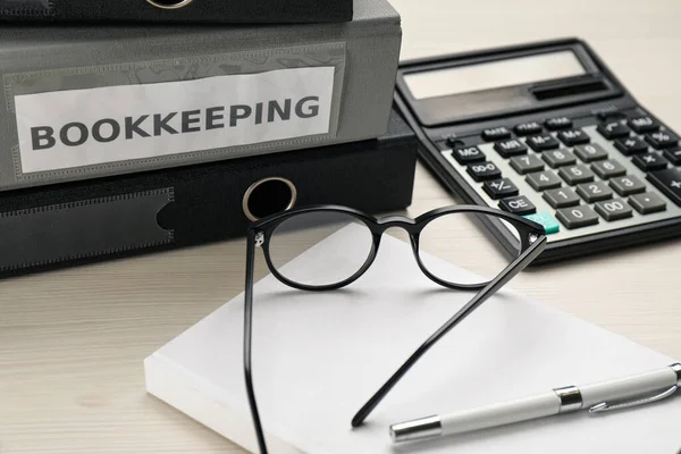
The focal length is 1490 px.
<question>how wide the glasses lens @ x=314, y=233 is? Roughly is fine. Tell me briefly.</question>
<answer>4 centimeters wide.</answer>
